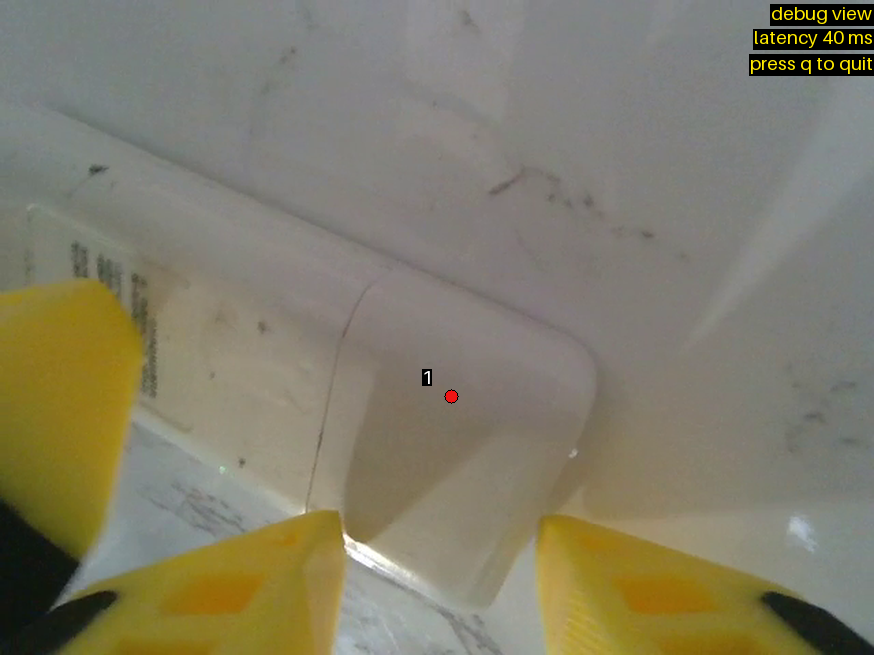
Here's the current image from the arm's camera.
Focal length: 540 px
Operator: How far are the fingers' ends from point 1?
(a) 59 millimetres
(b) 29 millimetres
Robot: (b) 29 millimetres
